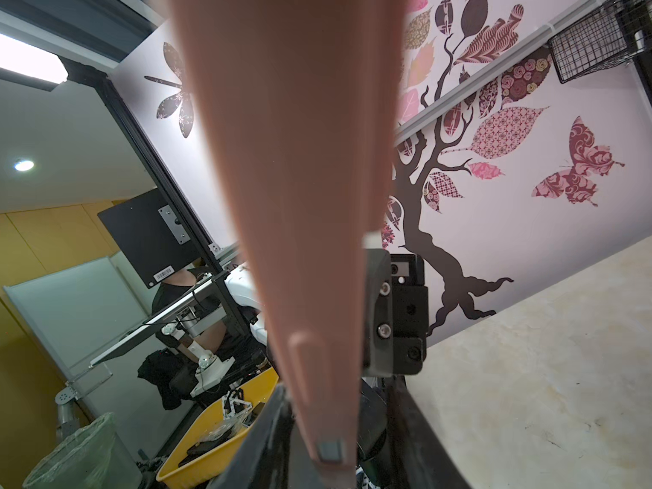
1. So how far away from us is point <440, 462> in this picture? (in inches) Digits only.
2.4
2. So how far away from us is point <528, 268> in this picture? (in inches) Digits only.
26.5
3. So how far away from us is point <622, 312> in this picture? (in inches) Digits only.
18.1
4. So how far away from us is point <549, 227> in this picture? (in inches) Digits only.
25.4
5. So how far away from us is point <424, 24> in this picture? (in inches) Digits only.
23.4
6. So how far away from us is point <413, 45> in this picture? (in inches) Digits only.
23.9
